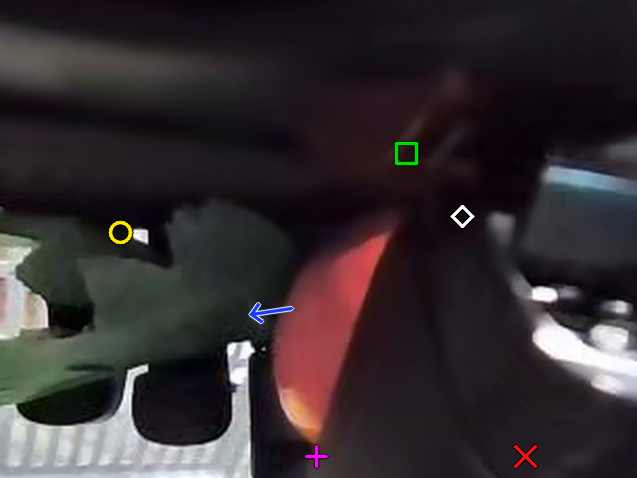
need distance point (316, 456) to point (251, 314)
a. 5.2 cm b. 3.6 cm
b
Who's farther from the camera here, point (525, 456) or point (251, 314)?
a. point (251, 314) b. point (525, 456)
a
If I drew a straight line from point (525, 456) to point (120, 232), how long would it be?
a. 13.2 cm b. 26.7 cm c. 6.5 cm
c
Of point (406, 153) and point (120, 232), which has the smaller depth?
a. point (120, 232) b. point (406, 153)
b
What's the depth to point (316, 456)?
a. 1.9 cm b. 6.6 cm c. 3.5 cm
b
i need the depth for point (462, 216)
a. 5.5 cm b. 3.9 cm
a
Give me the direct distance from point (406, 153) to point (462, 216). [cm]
0.8 cm.
